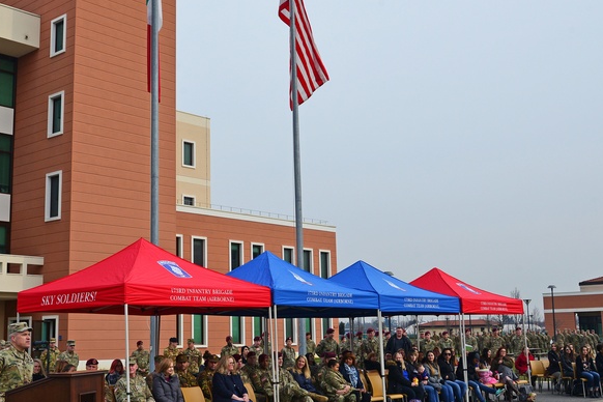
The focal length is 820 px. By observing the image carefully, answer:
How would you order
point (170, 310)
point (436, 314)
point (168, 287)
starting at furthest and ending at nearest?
point (436, 314) > point (170, 310) > point (168, 287)

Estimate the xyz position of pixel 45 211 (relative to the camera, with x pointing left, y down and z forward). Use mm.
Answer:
(11730, 505, 36530)

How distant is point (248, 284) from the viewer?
14.5 meters

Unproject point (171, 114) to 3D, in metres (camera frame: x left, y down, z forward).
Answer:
(6.65, -4.43, 41.35)

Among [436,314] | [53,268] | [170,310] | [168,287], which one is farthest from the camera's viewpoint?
[53,268]

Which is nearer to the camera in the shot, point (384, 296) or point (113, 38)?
point (384, 296)

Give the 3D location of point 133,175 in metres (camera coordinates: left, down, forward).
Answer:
(8.06, -1.21, 38.56)

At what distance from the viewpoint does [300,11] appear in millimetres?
21418

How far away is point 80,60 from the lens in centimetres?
3664

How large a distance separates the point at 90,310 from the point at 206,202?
147 ft

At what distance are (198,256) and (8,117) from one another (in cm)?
1452

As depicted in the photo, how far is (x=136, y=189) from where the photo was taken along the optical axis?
1522 inches

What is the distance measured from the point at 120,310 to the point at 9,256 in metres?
22.8

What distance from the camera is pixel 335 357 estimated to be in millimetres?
15640

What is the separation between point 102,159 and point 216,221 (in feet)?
44.7

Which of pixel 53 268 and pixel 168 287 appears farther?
pixel 53 268

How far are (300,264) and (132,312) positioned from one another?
4.44 metres

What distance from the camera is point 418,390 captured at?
17563 millimetres

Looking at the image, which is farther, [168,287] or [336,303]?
[336,303]

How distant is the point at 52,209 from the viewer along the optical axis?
119ft

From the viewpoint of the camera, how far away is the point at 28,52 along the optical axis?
39065 mm

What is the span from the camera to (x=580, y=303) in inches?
3104

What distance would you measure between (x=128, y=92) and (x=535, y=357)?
21.8 meters
